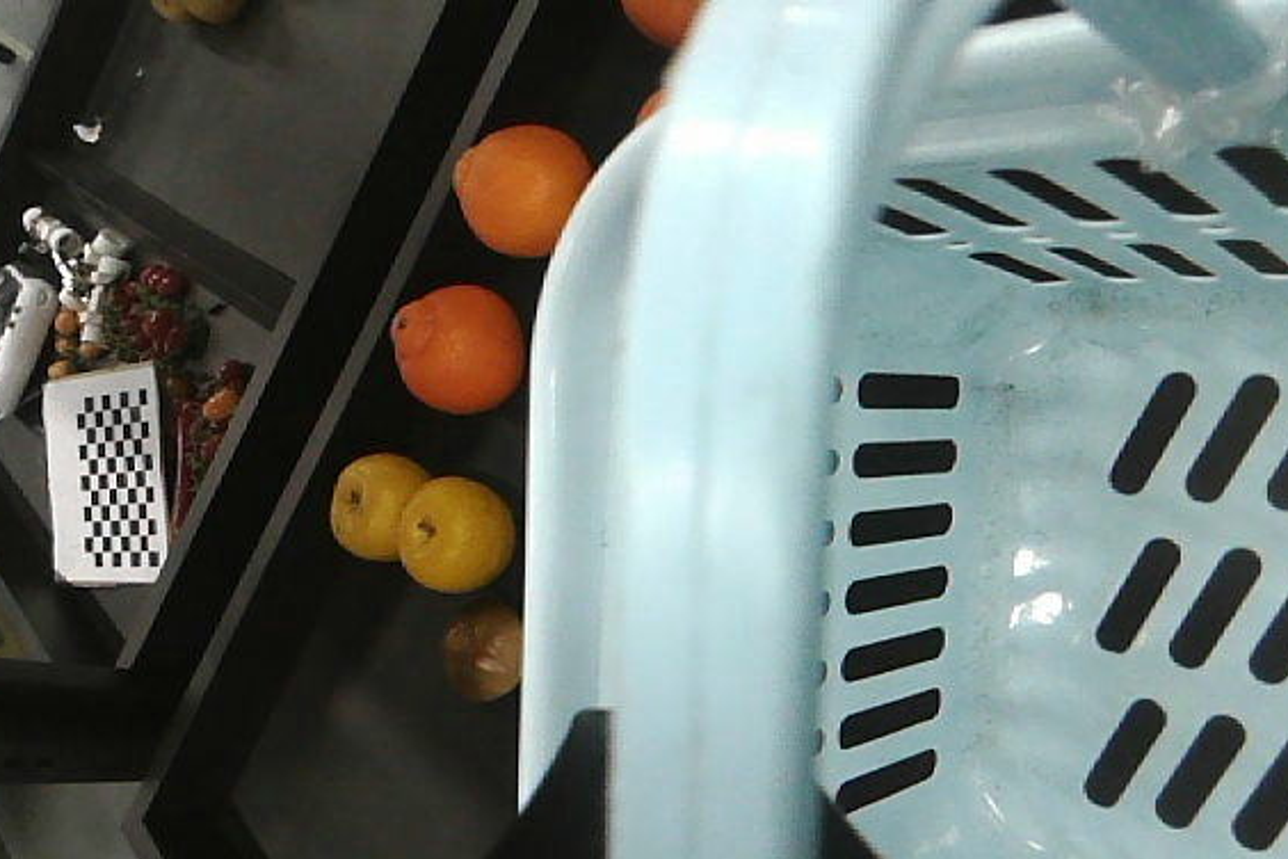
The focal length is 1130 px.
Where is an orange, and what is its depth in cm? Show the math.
Position in the image: (524, 177)
Opposite edges: (485, 244), (546, 126)
Size in pixels = √((546 - 485)² + (244 - 126)²) = 133 px
Real size ≈ 9.1 cm
Distance = focal length · real size / size in pixels = 1130 · 9.1 / 133 = 77.3 cm
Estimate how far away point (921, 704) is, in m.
0.302
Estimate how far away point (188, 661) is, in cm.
97.7
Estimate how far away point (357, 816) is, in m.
0.856
